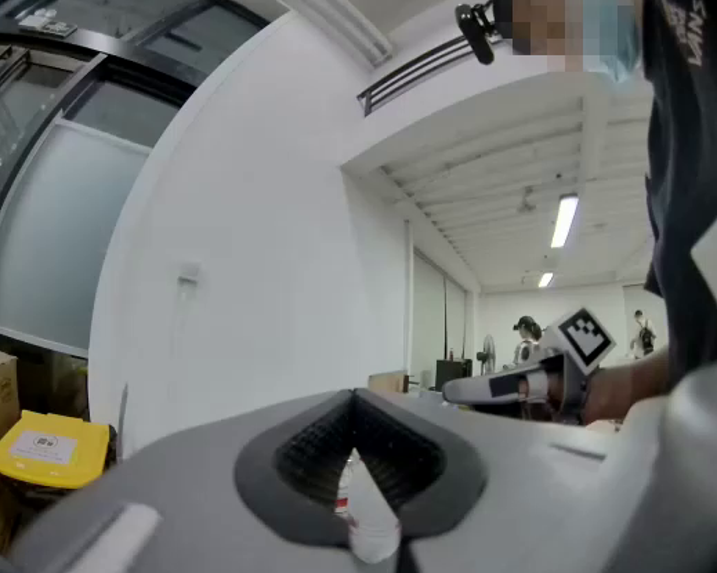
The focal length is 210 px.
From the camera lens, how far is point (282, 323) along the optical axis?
114.5cm

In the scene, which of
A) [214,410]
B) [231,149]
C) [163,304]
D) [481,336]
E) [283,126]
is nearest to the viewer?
[163,304]

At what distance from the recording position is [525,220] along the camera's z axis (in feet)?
7.884

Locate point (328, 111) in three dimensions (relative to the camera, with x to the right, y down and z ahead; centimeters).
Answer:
(-26.5, -166.4, 162.8)

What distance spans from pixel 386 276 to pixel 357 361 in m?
0.887

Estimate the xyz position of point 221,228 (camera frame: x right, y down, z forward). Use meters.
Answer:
(-0.685, -0.298, 0.911)

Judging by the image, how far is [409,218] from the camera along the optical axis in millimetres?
2608

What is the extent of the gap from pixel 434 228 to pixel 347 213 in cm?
185.5

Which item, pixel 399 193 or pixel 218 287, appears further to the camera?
pixel 399 193

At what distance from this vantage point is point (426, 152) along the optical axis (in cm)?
177.1

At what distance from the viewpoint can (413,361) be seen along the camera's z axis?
281.9cm

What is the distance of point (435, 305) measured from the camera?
142.78 inches

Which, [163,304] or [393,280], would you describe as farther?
[393,280]

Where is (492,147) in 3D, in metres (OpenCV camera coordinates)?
(1.223, -1.264, 1.525)

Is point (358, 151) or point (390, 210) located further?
point (390, 210)

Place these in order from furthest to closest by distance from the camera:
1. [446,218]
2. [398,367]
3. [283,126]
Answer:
[446,218] → [398,367] → [283,126]

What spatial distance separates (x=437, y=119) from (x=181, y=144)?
1.518 m

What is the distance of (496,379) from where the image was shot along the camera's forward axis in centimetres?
17.8

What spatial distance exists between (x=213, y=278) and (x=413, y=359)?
2682 millimetres

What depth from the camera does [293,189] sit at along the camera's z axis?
1285 millimetres

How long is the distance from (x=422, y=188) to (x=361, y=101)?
132.7 centimetres

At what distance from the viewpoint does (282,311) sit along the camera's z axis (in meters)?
1.153

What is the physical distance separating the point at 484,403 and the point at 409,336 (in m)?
2.205
